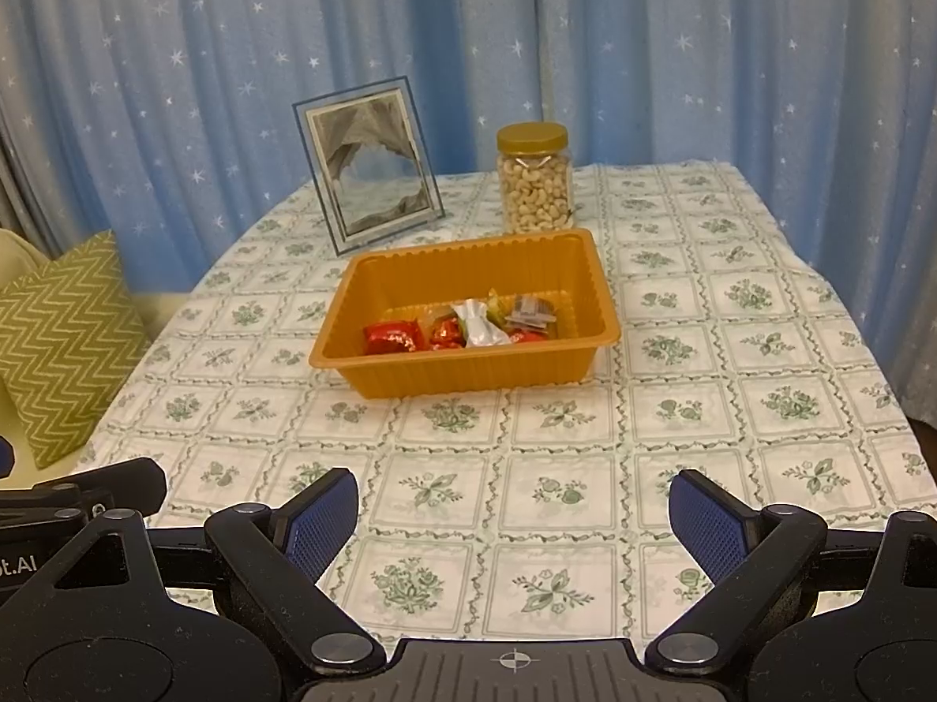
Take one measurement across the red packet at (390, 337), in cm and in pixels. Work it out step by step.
Actual size ≈ 5.4 cm
Edges: (364, 339), (418, 336)
Apparent size = sqrt((418 - 364)^2 + (339 - 336)^2) = 54 px
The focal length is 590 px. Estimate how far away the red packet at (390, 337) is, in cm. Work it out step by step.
Depth = focal length * actual size / apparent size = 590 * 5.4 / 54 = 59.0 cm
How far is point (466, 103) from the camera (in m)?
1.003
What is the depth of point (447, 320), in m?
0.623
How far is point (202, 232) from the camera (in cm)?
116.9
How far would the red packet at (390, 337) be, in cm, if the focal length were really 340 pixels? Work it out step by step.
Depth = focal length * actual size / apparent size = 340 * 5.4 / 54 = 34.0 cm
